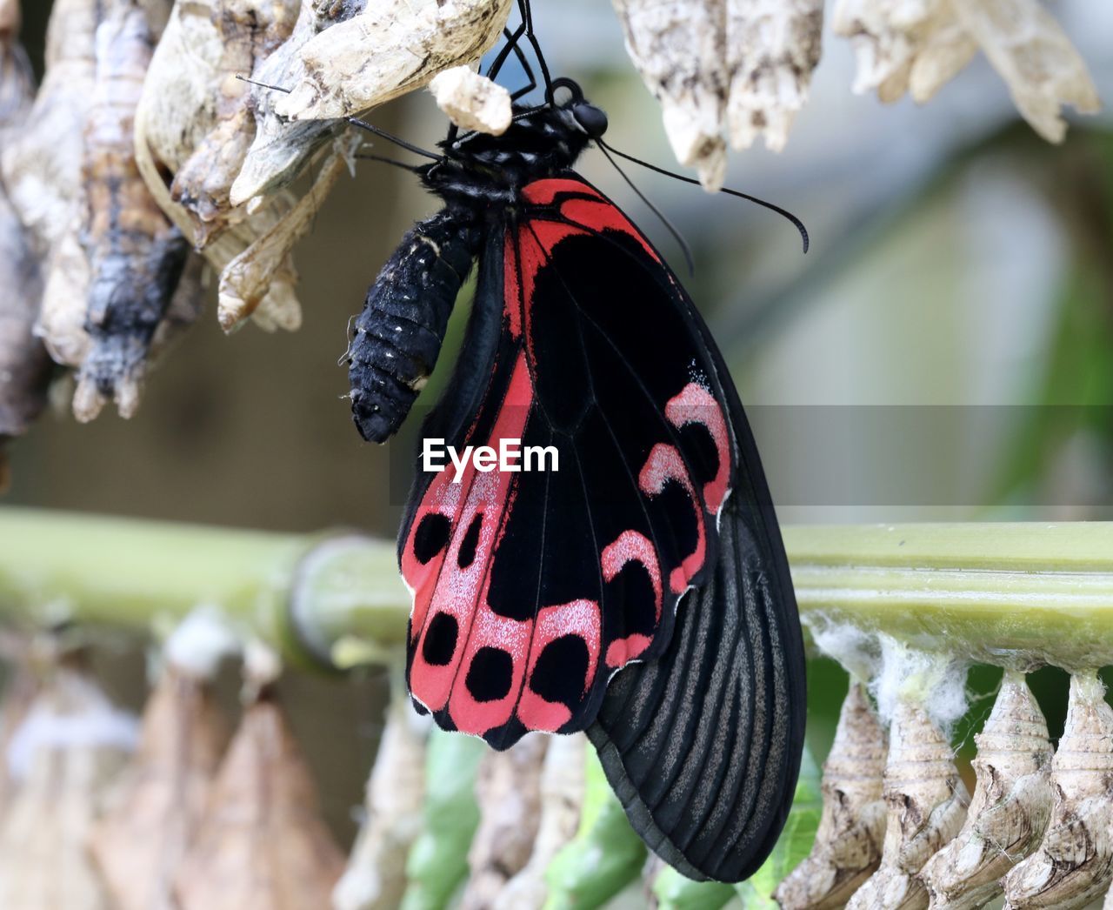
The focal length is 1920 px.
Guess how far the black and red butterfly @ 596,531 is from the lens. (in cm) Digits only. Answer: 17.5
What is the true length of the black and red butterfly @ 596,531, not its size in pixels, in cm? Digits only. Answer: 7.8
